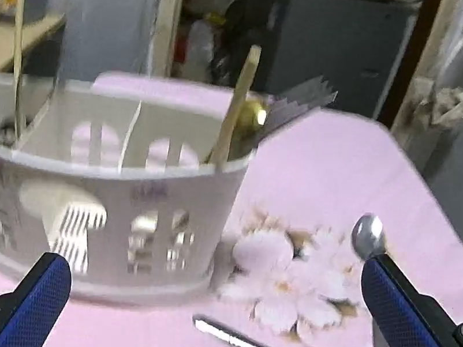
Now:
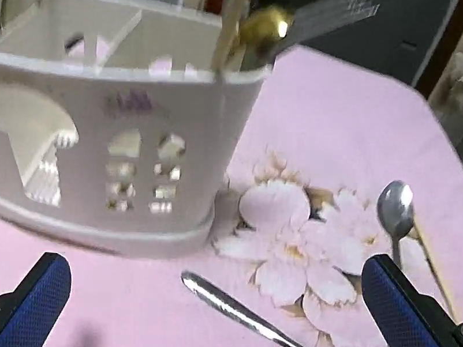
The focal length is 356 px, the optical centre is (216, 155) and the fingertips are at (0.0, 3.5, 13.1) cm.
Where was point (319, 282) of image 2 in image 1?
[308, 310]
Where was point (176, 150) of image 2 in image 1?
[179, 217]
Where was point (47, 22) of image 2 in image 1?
[56, 114]
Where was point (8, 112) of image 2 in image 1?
[43, 203]
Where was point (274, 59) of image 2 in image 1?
[258, 144]
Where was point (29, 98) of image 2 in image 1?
[64, 192]
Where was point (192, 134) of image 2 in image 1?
[198, 208]
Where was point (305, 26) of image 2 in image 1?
[276, 115]
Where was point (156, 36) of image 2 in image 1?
[154, 121]
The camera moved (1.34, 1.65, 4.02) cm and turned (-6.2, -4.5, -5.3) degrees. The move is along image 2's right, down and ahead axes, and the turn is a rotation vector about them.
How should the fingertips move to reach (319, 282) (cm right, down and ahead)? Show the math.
Same point in image 1: (308, 310)
Lens distortion: too large to triangulate
Depth ~ 21.0 cm
Right of the camera ~ 6.5 cm
Down from the camera ~ 8.1 cm
From the fingertips = (right, down, depth) - fingertips = (6.5, 8.1, 21.0) - (0.0, 3.5, 13.1) = (6.5, 4.6, 7.9) cm
Between the fingers? no
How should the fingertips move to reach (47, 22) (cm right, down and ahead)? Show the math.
Same point in image 1: (56, 114)
Lens distortion: too large to triangulate
Depth ~ 17.2 cm
Right of the camera ~ -9.5 cm
Down from the camera ~ -7.4 cm
From the fingertips = (right, down, depth) - fingertips = (-9.5, -7.4, 17.2) - (0.0, 3.5, 13.1) = (-9.5, -10.9, 4.1) cm
Between the fingers? no
